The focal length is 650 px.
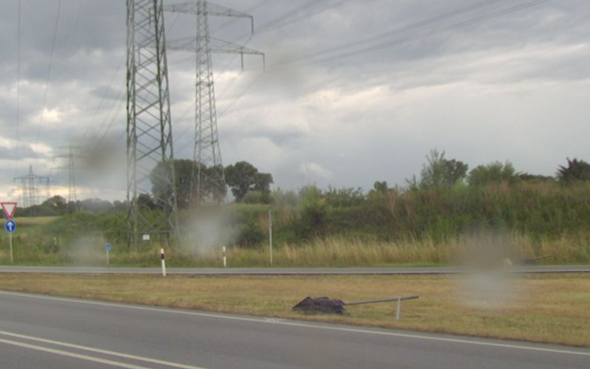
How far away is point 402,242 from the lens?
36085 millimetres

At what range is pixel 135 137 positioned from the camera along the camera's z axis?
4255 cm

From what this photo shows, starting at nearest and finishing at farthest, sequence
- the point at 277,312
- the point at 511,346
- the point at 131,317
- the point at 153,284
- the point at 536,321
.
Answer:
the point at 511,346, the point at 536,321, the point at 131,317, the point at 277,312, the point at 153,284

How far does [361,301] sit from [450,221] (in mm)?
24272

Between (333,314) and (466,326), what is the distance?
8.07ft

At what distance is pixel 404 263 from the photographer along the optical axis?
33.6 metres

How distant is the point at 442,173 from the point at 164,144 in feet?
126

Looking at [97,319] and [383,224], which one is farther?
[383,224]

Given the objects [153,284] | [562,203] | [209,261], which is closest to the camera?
[153,284]

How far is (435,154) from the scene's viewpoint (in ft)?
248

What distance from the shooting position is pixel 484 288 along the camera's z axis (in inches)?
749

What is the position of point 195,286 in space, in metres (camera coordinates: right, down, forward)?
(-3.36, 3.34, 21.53)

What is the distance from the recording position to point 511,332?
10044 millimetres

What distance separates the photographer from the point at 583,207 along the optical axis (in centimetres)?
3896

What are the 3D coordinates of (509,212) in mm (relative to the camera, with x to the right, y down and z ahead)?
(12512, 1644, 38786)

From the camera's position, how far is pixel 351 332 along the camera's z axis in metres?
10.4

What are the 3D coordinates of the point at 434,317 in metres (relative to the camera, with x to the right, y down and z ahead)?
(2.70, 2.52, 12.61)

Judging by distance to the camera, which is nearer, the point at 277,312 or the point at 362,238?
the point at 277,312

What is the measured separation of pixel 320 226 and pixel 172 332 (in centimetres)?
2909

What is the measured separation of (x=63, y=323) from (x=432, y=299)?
864cm

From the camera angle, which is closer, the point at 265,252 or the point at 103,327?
the point at 103,327

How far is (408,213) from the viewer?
1528 inches

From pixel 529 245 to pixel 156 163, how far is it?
25.1 meters
